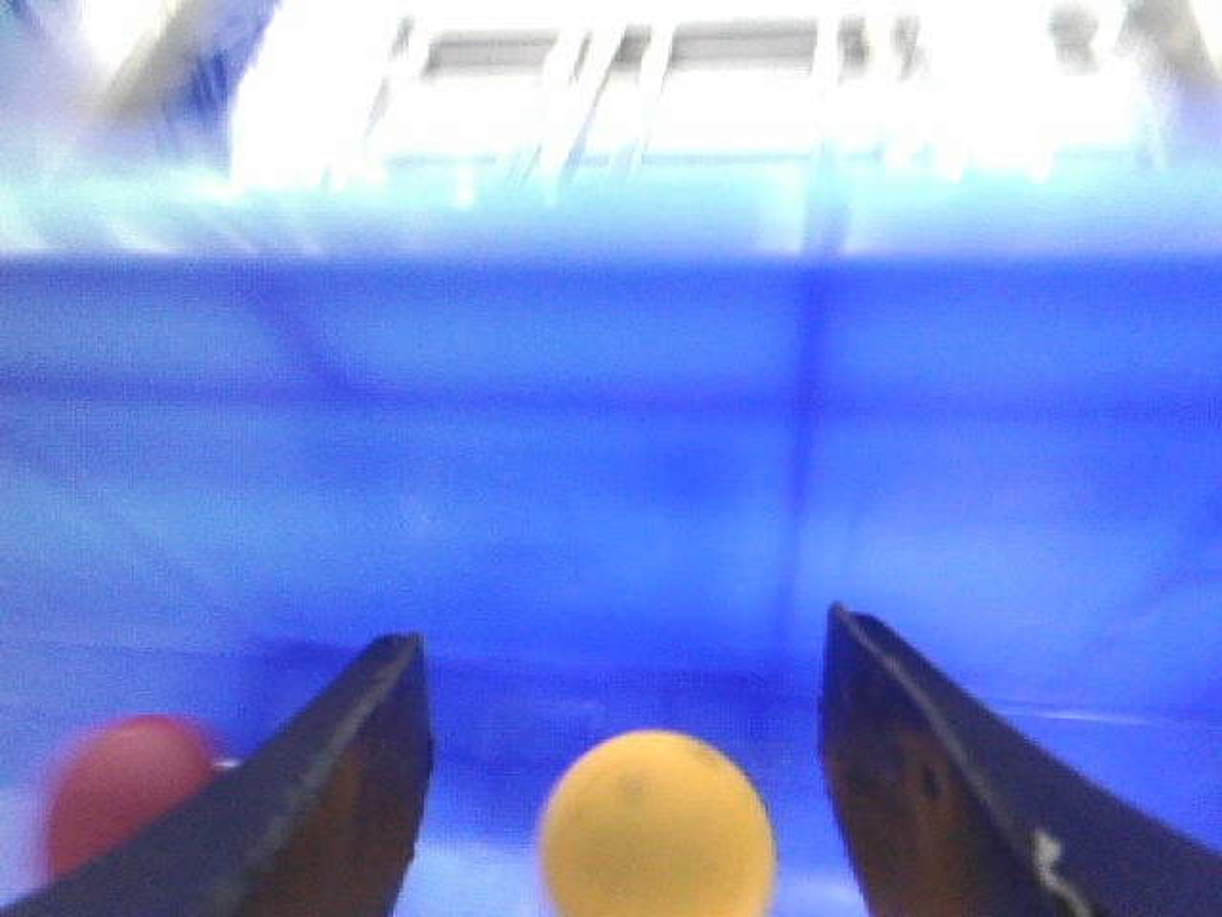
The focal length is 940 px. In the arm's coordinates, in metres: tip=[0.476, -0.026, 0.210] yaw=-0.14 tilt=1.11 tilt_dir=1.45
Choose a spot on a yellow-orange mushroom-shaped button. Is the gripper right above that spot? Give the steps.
Yellow-orange mushroom-shaped button: at (655, 830)
Spot straight below the gripper: (644, 863)
Offset right in the image ≈ 0.001 m
Offset up in the image ≈ 0.005 m
Image right, in the arm's axes = (cos(yaw), sin(yaw)) = (cos(-0.14), sin(-0.14)) = (0.990, -0.140)
Image up, in the arm's axes = (-sin(yaw), cos(yaw)) = (0.140, 0.990)
Move = offset right × image right + offset up × image up = 0.001 × (0.990, -0.140) + 0.005 × (0.140, 0.990) = (0.002, 0.005) m
Target = tip + move = (0.476, -0.026) + (0.002, 0.005) = (0.478, -0.021) m
Length of the move = √(0.002² + 0.005²) = 0.005 m
Lined up (within 0.02 m)? 0.005 < 0.02, so yes
